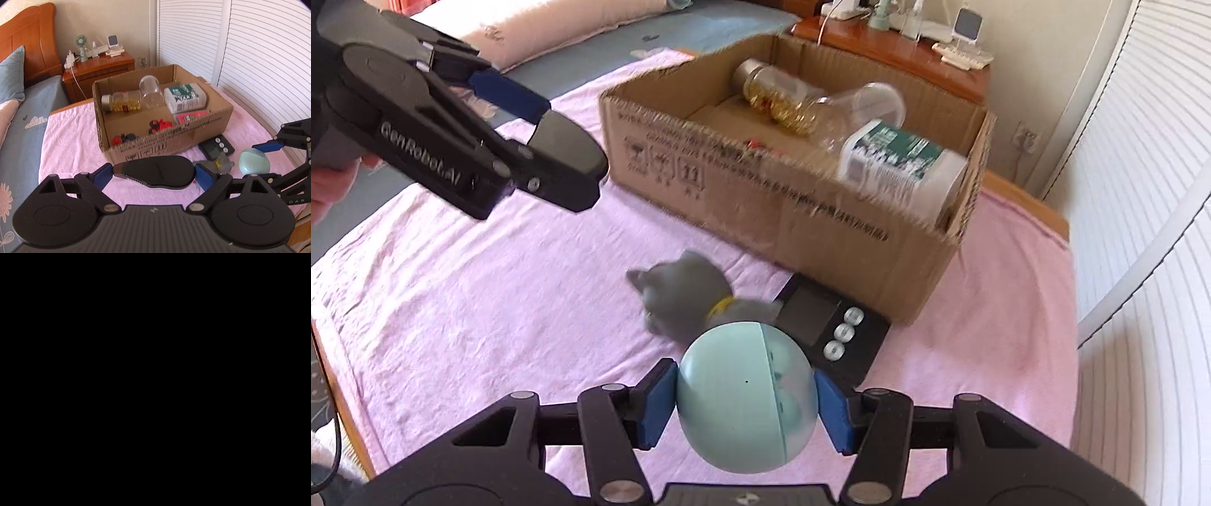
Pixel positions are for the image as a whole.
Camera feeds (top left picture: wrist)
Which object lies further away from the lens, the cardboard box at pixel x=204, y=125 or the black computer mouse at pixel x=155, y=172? Of the cardboard box at pixel x=204, y=125 and the black computer mouse at pixel x=155, y=172, the more remote from the camera is the cardboard box.
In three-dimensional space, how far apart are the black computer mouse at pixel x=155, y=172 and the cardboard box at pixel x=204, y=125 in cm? The straight-line distance between the black computer mouse at pixel x=155, y=172 and the cardboard box at pixel x=204, y=125 is 15 centimetres.
